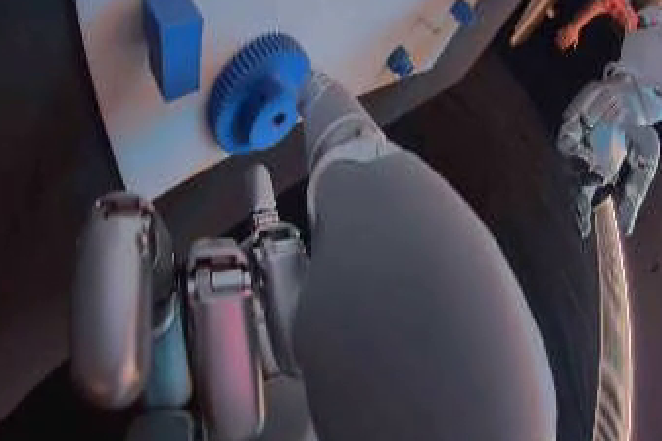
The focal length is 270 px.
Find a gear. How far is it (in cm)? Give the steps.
Pixel: (259, 91)
Opposite edges: (223, 150), (295, 42)
Size in the image = sqrt((295 - 223)**2 + (150 - 42)**2) = 130 px
Physical size ~ 5.8 cm
Distance from the camera = focal length * physical size / size in the image = 270 * 5.8 / 130 = 12.0 cm
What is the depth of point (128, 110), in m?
0.087
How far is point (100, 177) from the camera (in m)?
0.101
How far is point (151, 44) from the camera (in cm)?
6.2
